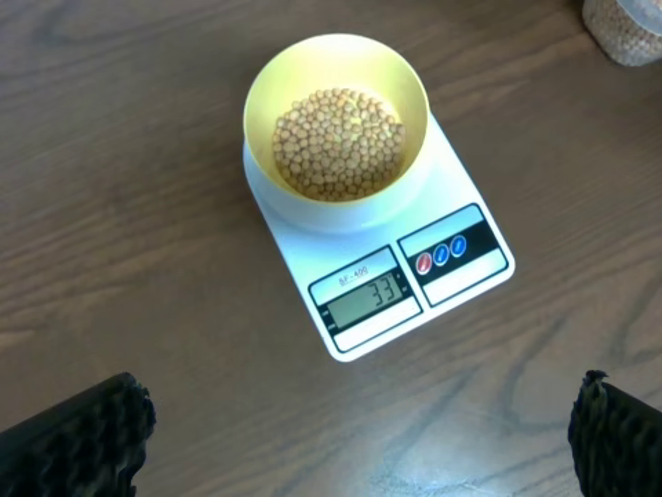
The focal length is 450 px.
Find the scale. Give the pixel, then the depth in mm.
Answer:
(293, 256), 327 mm

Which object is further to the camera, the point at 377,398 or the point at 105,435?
the point at 377,398

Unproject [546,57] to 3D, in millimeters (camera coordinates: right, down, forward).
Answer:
(189, -167, 376)

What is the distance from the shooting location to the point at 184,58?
402 mm

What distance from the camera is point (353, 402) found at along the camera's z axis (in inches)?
12.73

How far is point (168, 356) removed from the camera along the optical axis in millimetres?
342

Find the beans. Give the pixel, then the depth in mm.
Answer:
(338, 138), 320 mm

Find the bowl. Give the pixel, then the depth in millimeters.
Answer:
(338,209), 278 millimeters

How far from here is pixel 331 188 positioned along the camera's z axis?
31.5cm

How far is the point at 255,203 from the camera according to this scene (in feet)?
1.197

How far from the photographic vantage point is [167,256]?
36.0 centimetres

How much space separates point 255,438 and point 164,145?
0.244 m

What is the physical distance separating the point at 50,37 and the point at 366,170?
0.324 metres

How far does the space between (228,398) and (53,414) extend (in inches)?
10.67

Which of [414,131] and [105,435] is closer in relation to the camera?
[105,435]

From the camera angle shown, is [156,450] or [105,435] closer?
[105,435]

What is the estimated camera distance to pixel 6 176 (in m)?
0.388

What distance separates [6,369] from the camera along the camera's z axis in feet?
1.146

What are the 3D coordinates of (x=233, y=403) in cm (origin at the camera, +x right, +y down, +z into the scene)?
(-7.0, 11.2, 33.0)

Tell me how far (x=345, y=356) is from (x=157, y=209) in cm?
19.1
